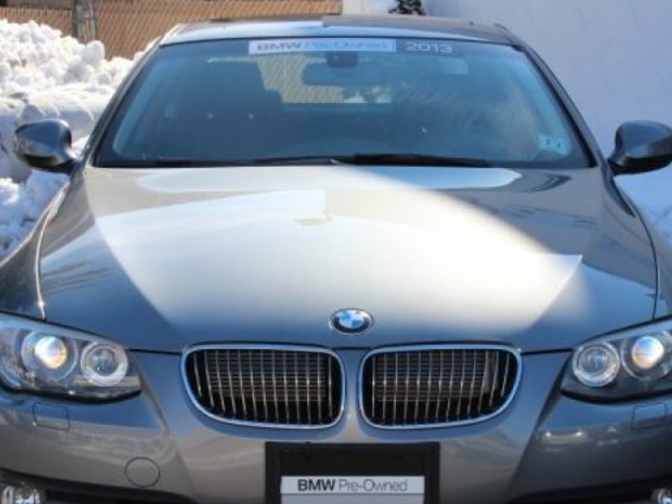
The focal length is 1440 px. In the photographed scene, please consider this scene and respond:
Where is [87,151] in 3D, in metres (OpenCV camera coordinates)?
(-0.83, -0.33, 4.83)

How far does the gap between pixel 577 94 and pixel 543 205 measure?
25.9 feet

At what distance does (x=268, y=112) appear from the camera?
488 cm

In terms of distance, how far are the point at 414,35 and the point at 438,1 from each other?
325 inches

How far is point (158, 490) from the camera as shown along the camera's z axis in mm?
3312

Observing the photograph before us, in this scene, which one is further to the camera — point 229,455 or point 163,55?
point 163,55

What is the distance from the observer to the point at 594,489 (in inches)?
133

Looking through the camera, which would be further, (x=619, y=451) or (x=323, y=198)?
(x=323, y=198)

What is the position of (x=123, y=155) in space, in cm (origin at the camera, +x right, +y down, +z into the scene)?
(-70, -32, 476)

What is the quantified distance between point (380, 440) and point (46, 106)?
7438 mm

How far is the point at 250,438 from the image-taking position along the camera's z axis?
10.7 feet

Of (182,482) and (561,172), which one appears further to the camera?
(561,172)

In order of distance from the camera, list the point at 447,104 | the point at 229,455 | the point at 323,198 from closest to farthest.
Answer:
the point at 229,455 → the point at 323,198 → the point at 447,104

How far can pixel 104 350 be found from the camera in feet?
11.2

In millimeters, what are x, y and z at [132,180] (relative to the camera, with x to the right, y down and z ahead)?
(-631, -221, 4479)

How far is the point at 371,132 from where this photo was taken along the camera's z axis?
4.82 m

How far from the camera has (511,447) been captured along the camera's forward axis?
10.8 ft

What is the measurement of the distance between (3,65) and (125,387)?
7.80 metres

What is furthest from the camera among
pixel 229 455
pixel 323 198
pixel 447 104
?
pixel 447 104

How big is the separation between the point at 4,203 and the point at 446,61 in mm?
4729

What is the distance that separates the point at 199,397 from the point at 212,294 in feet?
0.90

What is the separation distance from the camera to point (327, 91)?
5.00 metres

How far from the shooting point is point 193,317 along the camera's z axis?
134 inches
